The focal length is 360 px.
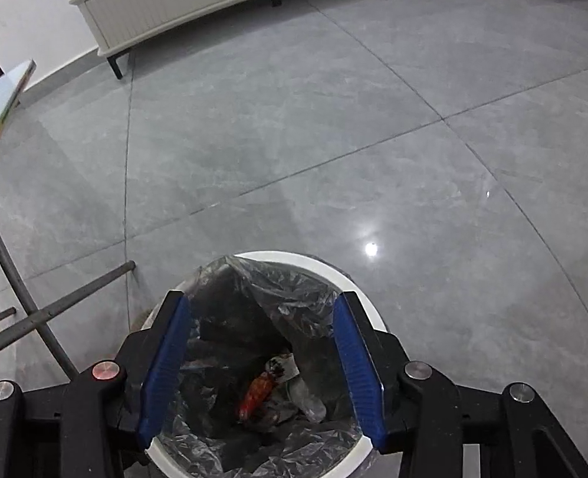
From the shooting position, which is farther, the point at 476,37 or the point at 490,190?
the point at 476,37

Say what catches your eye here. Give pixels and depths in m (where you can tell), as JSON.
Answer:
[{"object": "red snack wrapper", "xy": [256, 393], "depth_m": 0.403}, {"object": "crumpled clear plastic bag", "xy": [306, 396]}, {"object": "round white trash bin", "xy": [345, 284]}]

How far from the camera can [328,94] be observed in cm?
90.0

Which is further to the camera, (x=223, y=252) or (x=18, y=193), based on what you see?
(x=18, y=193)

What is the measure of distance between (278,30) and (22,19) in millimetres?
1186

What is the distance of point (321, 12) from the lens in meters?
1.205

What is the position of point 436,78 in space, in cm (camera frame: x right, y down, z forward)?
(39.4, -42.2, 86.3)

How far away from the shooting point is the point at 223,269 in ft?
1.136

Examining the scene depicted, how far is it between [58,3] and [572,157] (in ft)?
6.278

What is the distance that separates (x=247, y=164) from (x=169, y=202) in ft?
0.655

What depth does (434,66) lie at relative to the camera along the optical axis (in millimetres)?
892

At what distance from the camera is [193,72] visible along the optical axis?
44.07 inches

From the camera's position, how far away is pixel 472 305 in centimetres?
54.1

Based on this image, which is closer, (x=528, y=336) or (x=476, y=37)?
(x=528, y=336)

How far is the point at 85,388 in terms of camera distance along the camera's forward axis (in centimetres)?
6.8

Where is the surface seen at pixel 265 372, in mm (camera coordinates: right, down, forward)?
(-32, 164, 426)

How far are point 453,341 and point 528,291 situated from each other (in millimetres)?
167

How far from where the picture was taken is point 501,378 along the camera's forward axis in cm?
46.8
